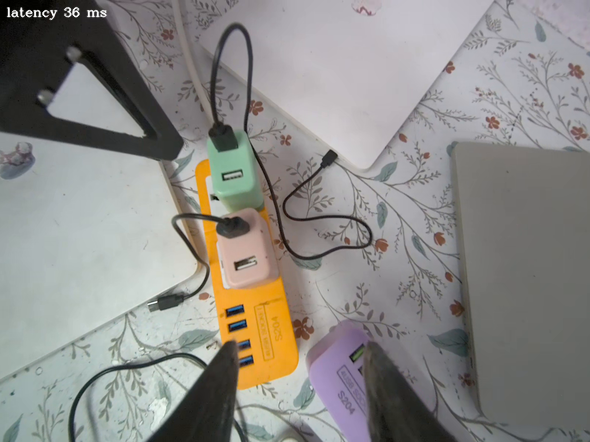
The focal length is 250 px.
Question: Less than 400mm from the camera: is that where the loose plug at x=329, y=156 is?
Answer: yep

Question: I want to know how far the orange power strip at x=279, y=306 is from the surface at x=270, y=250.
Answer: Measured point to point, the orange power strip at x=279, y=306 and the surface at x=270, y=250 are 50mm apart.

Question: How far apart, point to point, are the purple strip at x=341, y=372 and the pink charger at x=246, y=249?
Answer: The vector from the purple strip at x=341, y=372 to the pink charger at x=246, y=249 has a length of 103mm.

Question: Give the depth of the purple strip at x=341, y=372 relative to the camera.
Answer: The distance from the camera to the purple strip at x=341, y=372 is 167mm.

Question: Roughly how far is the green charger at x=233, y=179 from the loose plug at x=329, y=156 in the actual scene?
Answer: The Euclidean distance from the green charger at x=233, y=179 to the loose plug at x=329, y=156 measures 111mm.

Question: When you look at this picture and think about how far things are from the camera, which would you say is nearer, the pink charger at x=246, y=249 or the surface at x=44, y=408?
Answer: From the camera's viewpoint, the closer of the pink charger at x=246, y=249 and the surface at x=44, y=408 is the pink charger at x=246, y=249.

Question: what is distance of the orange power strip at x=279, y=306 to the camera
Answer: Looking through the camera, the orange power strip at x=279, y=306 is about 176mm away.

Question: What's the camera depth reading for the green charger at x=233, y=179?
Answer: Looking through the camera, the green charger at x=233, y=179 is about 148mm away.

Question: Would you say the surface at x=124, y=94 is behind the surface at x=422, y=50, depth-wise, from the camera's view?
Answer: nope

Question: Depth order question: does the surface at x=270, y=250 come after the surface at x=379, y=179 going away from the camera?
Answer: nope

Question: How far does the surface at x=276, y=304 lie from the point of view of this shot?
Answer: Measured from the camera, the surface at x=276, y=304 is 176mm away.

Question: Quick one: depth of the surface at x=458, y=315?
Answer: Relative to the camera, the surface at x=458, y=315 sits at a depth of 206mm.

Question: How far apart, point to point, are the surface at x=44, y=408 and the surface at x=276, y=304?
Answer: The segment joining the surface at x=44, y=408 and the surface at x=276, y=304 has a length of 185mm.

